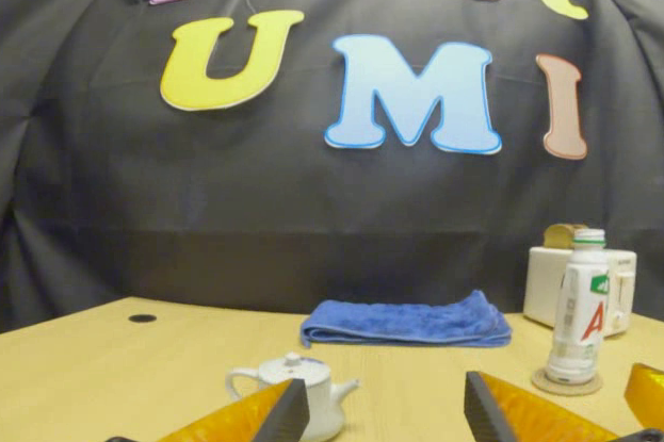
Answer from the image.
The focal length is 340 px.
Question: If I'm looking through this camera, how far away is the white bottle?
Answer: 340mm

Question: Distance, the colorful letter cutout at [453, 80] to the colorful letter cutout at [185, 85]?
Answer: 647mm

